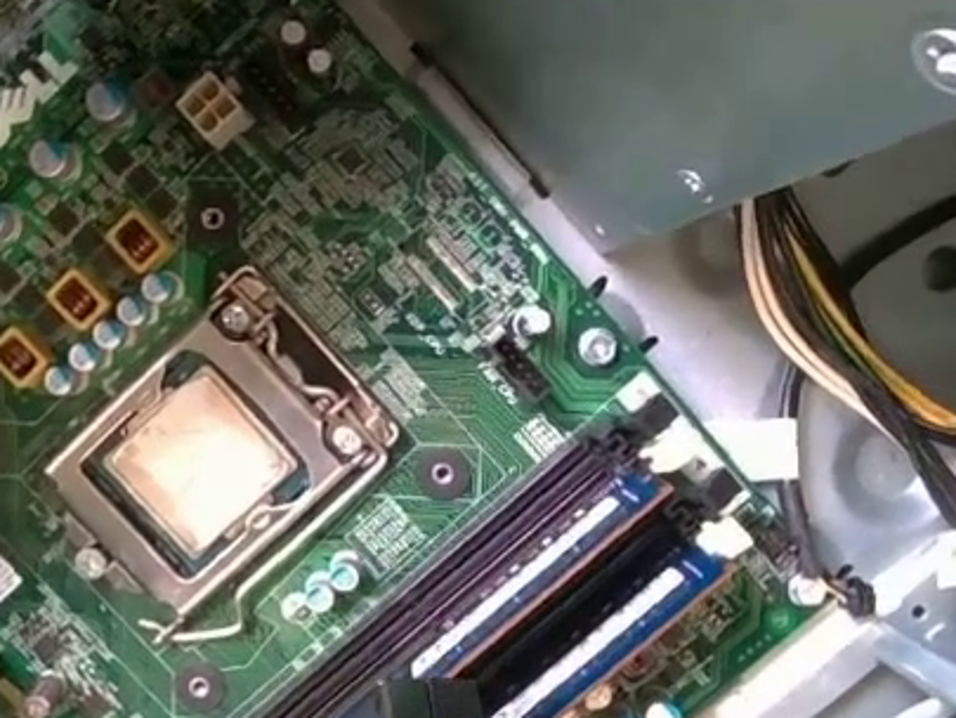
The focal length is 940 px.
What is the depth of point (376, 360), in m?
0.205
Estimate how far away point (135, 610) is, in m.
0.215
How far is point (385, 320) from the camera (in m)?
0.204
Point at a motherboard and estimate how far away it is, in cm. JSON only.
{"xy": [178, 360], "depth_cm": 20.2}
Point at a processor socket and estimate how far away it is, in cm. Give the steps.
Position in the image: (246, 438)
Endpoints: (110, 558), (332, 350)
Size in pixels = √((332 − 110)² + (558 − 350)²) = 304 px
True size ≈ 6.8 cm
Depth = focal length × true size / size in pixels = 940 × 6.8 / 304 = 21.0 cm
